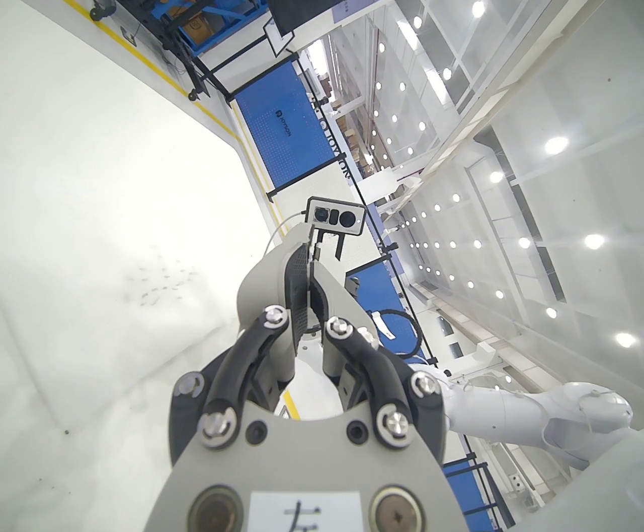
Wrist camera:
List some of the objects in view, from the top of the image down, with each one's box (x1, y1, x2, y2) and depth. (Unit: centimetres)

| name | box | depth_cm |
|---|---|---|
| blue metal rack | [151, 0, 268, 55] | 220.2 |
| blue partition panel | [235, 61, 334, 187] | 306.0 |
| blue partition panel | [350, 262, 417, 353] | 309.5 |

